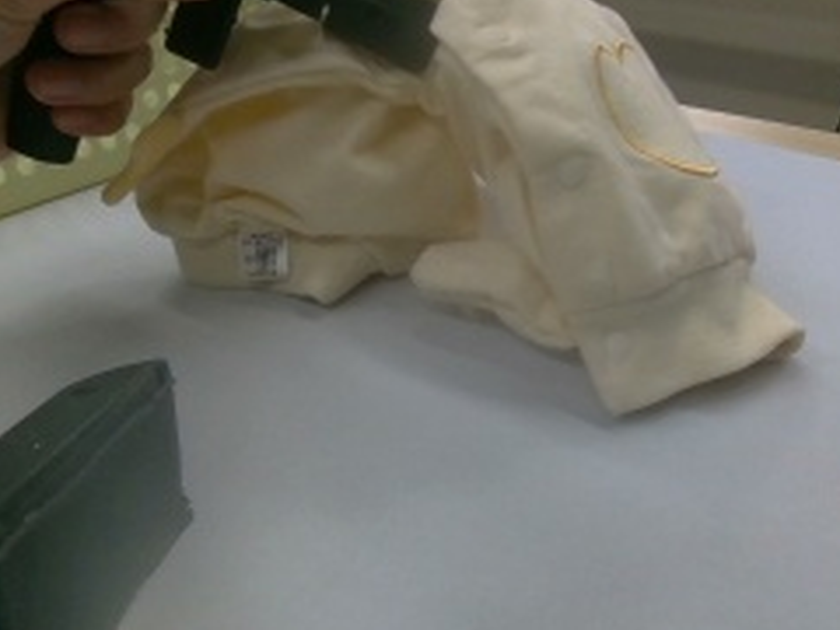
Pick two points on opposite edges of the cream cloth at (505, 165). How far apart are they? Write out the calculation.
Real span ≈ 19.3 cm
Endpoints: (210, 74), (749, 240)
Apparent span = √((749 − 210)² + (240 − 74)²) = 564 px
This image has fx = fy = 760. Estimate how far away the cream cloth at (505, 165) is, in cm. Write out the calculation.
Distance from the camera = focal length × real span / apparent span = 760 × 19.3 / 564 = 26.0 cm
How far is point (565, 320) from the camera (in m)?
0.247
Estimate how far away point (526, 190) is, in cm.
24.1
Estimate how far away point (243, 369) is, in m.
0.269
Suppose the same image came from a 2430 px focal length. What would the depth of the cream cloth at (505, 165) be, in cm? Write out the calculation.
Distance from the camera = focal length × real span / apparent span = 2430 × 19.3 / 564 = 83.2 cm
